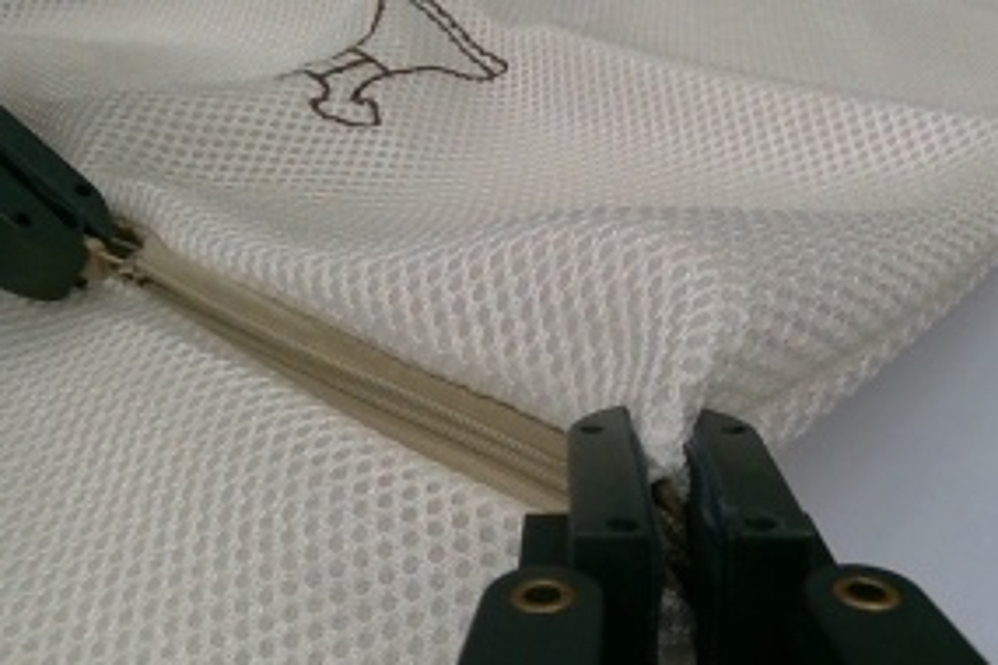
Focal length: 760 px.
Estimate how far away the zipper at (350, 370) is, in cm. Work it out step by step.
Actual size: about 1.6 cm
Endpoints: (333, 406), (366, 340)
Size in pixels = sqrt((366 - 333)^2 + (406 - 340)^2) = 74 px
Distance = focal length * actual size / size in pixels = 760 * 1.6 / 74 = 16.4 cm
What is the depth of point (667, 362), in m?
0.122
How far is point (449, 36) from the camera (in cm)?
28.2
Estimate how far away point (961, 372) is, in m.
0.199
